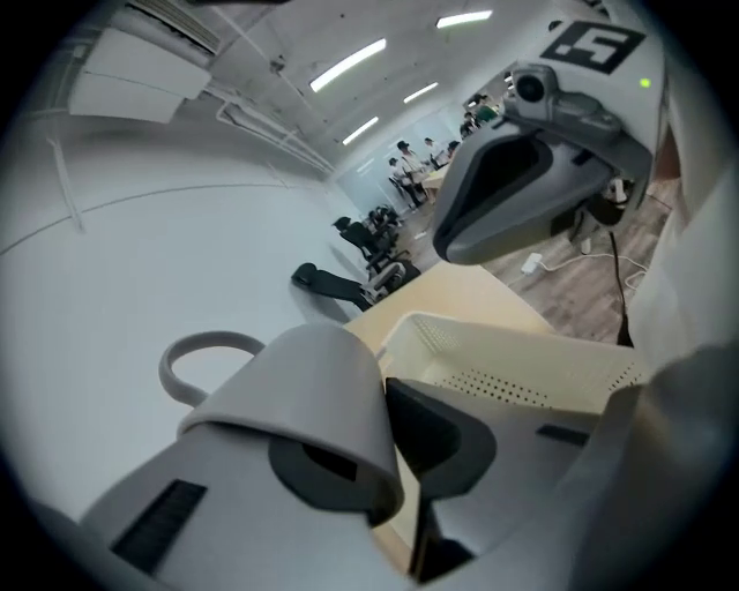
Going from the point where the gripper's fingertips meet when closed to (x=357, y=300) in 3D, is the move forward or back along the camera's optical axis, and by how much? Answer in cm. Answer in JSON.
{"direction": "forward", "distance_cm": 133.7}

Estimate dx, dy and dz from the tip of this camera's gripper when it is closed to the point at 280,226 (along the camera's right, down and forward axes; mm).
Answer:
(-946, -760, 1485)

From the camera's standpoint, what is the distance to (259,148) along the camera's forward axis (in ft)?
7.199

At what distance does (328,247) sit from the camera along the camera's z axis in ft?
7.671

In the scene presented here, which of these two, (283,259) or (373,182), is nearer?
(283,259)

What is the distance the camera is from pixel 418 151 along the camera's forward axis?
14.585ft

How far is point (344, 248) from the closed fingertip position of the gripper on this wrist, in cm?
294.9

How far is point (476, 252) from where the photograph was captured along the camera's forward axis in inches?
3.29

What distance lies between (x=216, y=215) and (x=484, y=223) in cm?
156.6

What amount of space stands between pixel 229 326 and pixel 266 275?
507mm

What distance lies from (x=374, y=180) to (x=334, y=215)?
8.562 feet

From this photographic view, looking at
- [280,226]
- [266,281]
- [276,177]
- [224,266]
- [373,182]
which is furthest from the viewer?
[373,182]

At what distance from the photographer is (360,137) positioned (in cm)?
418.1

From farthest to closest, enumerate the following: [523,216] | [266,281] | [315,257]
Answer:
[315,257], [266,281], [523,216]

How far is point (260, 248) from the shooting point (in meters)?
1.207

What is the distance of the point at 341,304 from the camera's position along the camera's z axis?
1814mm

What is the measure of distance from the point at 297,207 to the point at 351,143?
3968mm

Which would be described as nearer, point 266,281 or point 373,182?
point 266,281

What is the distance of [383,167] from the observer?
4764 mm

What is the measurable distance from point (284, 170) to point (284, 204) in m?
1.379

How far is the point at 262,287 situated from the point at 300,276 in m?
0.320

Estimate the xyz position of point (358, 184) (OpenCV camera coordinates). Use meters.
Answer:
(-0.434, -3.622, 5.069)

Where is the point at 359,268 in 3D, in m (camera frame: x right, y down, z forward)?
(-0.211, -0.473, 2.958)

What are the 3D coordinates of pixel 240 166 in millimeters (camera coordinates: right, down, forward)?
(-1547, -1527, 1485)

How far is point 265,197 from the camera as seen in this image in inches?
63.64

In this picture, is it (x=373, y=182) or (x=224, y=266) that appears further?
(x=373, y=182)

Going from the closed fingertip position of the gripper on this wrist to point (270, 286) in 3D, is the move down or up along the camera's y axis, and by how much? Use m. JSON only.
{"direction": "up", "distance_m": 0.116}
